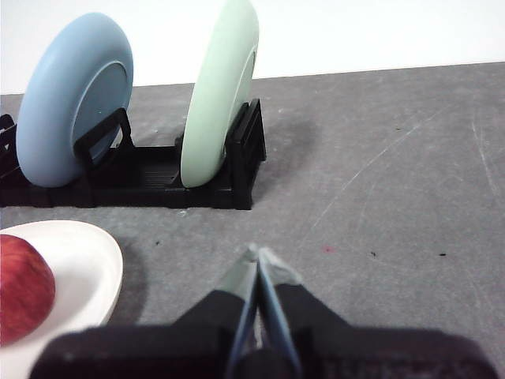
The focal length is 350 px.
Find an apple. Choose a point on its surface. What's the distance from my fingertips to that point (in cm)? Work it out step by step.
Where the fingertips would meet: at (258, 257), depth: about 13.4 cm
Apple: at (21, 287), depth: about 23.7 cm
Ahead = object depth - fingertip depth = 23.7 - 13.4 = 10.3 cm
Right of the fingertips: about -15.7 cm
Down from the fingertips: about 4.0 cm
Distance = sqrt(ahead^2 + right^2 + down^2) = sqrt(10.3^2 + (-15.7)^2 + 4.0^2) = 19.2 cm
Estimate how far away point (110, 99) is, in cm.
41.1
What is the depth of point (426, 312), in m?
0.243
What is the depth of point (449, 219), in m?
0.318
